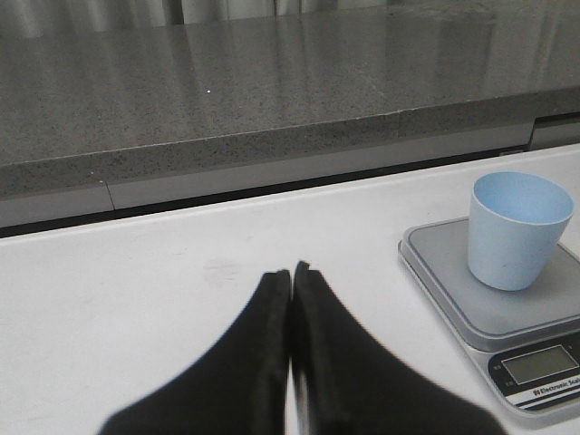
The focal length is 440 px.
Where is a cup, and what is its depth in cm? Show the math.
Position in the image: (520, 212)
Edge pixels: (512, 290), (525, 173)
Apparent size = √((525 − 512)² + (290 − 173)²) = 118 px
Real size ≈ 10.0 cm
Depth = focal length × real size / apparent size = 440 × 10.0 / 118 = 37.3 cm
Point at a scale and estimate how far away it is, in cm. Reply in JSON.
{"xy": [520, 335], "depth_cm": 35.0}
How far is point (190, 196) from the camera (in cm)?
57.6
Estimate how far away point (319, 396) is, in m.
0.065
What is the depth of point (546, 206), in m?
0.372
